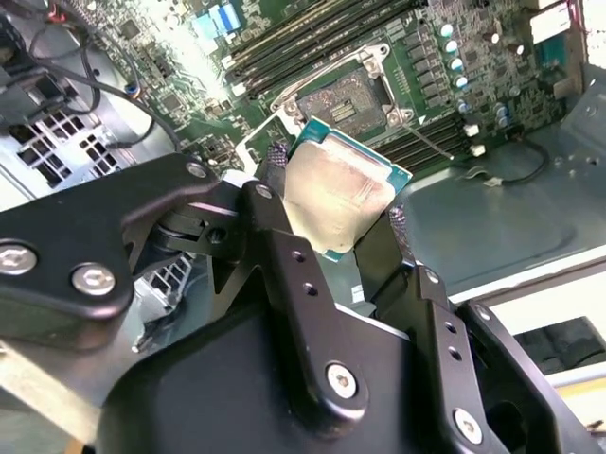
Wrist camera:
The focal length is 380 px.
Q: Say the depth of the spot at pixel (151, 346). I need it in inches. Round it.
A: Approx. 13 in.
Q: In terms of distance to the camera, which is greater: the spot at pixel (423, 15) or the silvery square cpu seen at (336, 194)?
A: The spot at pixel (423, 15).
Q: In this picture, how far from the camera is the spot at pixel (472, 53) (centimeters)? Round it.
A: Approx. 28 cm.
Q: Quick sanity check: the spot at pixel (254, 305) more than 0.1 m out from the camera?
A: No.
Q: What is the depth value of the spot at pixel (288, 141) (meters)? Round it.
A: Approx. 0.32 m.
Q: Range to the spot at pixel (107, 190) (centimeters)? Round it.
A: Approx. 8 cm.
